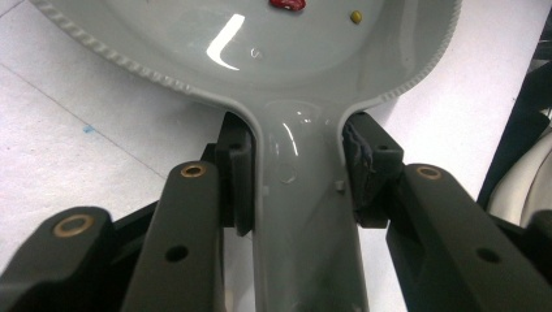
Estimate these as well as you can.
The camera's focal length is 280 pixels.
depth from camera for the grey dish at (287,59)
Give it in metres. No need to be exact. 0.12 metres
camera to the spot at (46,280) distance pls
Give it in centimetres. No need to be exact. 4 centimetres
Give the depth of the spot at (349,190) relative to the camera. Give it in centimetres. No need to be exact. 7 centimetres
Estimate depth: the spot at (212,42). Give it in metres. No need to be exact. 0.10 metres
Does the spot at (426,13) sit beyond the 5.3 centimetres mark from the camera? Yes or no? yes
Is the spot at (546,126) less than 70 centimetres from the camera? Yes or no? yes
